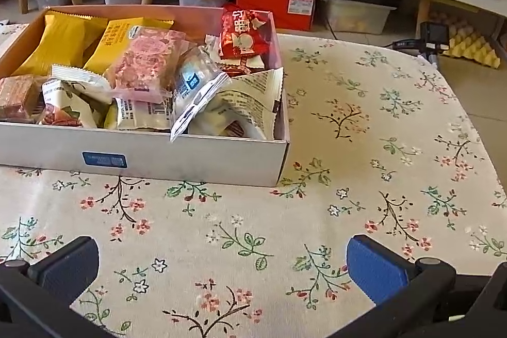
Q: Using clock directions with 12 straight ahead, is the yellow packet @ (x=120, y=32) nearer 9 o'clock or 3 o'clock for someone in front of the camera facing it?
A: 3 o'clock.
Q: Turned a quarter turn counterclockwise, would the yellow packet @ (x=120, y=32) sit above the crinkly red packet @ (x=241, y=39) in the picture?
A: No.
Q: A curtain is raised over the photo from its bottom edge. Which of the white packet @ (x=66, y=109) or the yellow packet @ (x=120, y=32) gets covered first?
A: The white packet.
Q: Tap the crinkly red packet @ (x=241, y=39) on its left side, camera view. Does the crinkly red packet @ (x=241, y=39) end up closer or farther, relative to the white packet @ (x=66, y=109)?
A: Farther.
